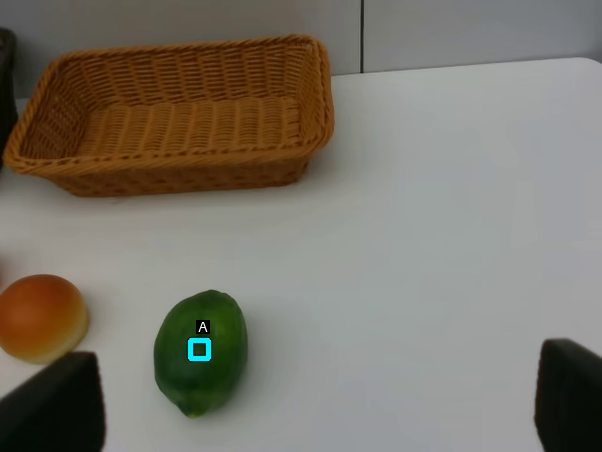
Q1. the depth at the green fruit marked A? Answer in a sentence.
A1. The estimated depth of the green fruit marked A from the camera is 37 cm.

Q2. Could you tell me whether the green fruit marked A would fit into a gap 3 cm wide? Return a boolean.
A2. false

